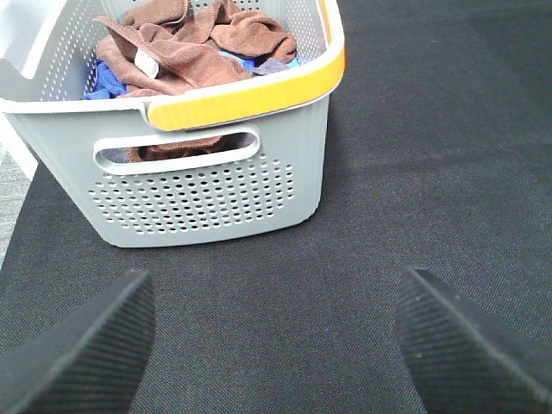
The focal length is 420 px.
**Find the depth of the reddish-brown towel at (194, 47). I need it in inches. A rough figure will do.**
Approx. 17in.

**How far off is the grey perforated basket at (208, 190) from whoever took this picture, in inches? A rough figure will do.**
Approx. 14in.

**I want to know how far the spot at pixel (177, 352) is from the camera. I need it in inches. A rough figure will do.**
Approx. 14in.

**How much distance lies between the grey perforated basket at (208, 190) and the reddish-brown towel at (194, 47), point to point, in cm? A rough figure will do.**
Approx. 17cm.

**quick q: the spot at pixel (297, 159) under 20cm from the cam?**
No.

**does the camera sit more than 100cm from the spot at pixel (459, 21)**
No.

